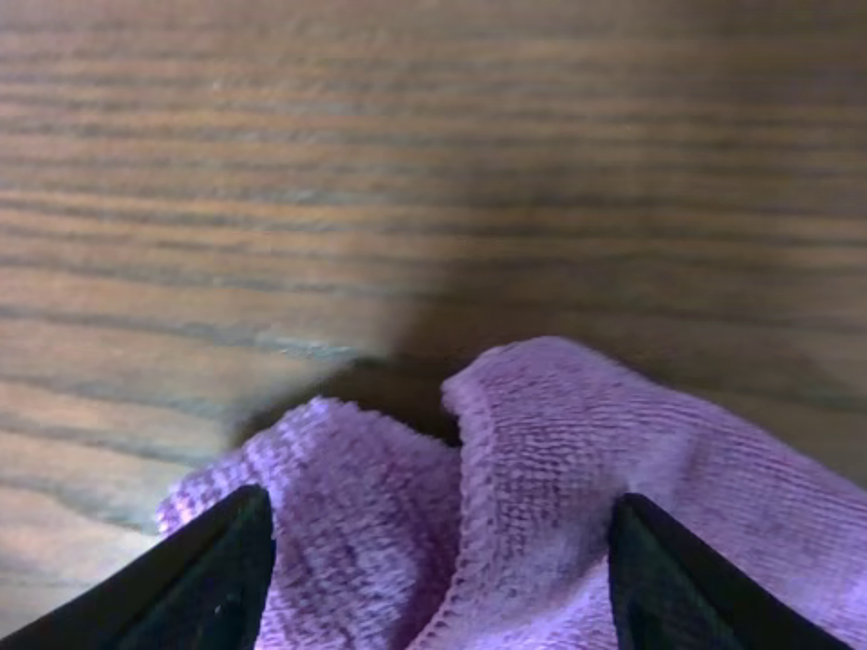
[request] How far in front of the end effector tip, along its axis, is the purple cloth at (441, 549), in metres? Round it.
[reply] 0.01 metres
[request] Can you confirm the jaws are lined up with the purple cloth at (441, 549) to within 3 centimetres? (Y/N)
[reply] Y
